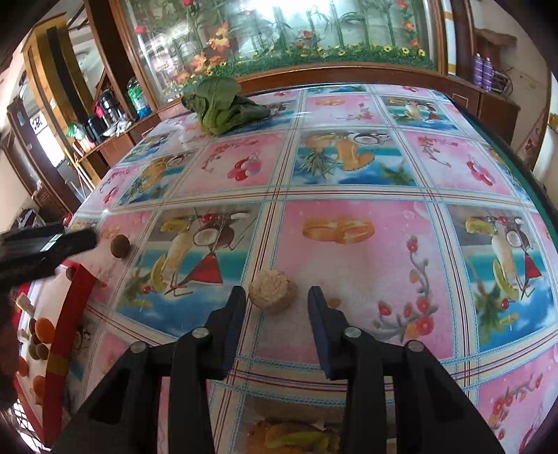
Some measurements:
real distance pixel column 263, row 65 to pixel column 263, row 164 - 107.5 centimetres
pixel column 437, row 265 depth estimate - 11.7 centimetres
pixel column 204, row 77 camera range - 95.1 centimetres
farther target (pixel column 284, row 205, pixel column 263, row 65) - pixel column 263, row 65
